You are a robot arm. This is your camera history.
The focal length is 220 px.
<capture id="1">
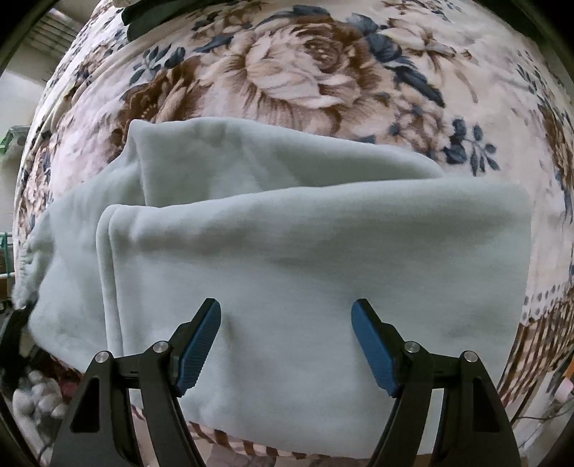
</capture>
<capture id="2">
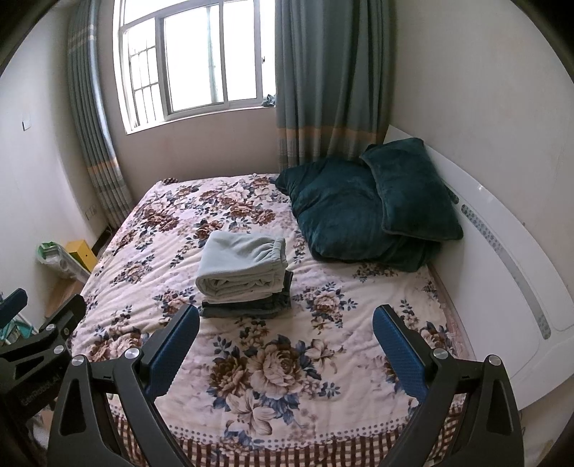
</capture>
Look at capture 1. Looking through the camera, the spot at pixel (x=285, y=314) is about 4.8 inches away.
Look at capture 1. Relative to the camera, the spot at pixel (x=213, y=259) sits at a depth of 5.1 inches.
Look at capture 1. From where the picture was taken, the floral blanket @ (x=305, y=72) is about 6.5 inches away.
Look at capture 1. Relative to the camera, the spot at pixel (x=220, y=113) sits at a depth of 7.1 inches.
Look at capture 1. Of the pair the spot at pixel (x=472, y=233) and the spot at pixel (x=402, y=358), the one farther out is the spot at pixel (x=472, y=233).
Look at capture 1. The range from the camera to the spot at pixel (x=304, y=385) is 4.7 inches.
